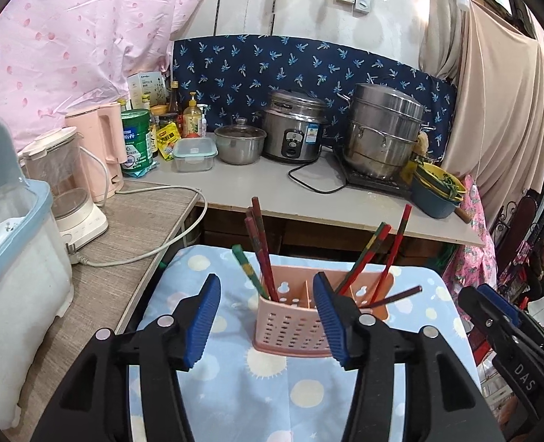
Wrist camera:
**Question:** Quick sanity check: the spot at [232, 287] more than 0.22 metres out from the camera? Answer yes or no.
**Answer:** yes

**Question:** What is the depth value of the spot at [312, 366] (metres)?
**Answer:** 0.295 metres

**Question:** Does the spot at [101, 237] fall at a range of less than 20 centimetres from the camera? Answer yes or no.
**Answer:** no

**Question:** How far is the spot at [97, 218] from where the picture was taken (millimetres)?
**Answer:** 368 millimetres

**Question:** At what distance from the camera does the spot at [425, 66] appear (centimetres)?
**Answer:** 76.6 centimetres

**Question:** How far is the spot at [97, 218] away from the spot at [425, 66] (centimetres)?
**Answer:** 150.2 centimetres

